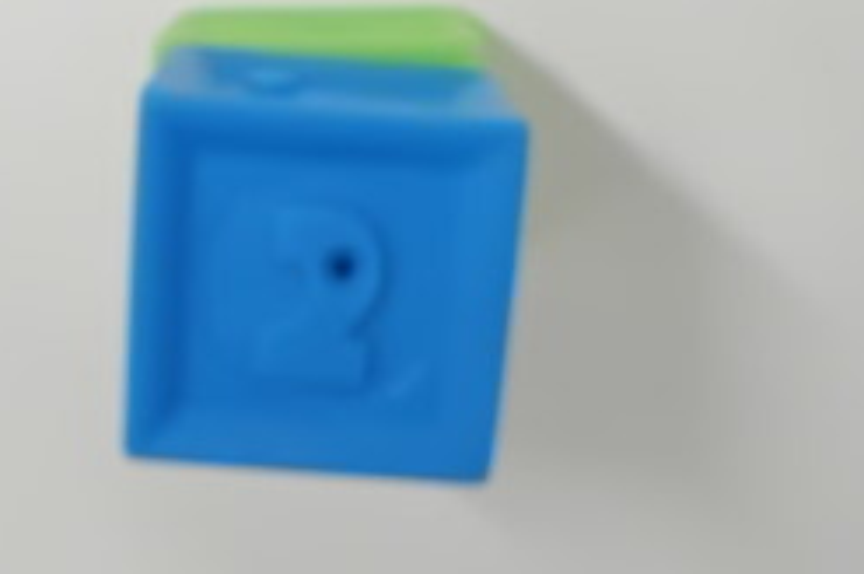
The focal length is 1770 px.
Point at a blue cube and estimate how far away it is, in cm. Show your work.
Location: (327, 197)
Opposite edges: (133, 246), (513, 279)
Span in pixels = √((513 − 133)² + (279 − 246)²) = 381 px
Actual span ≈ 5.3 cm
Depth = focal length × actual span ÷ span in pixels = 1770 × 5.3 ÷ 381 = 24.6 cm
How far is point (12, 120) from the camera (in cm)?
33.9
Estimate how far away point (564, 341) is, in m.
0.35
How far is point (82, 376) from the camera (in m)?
0.35
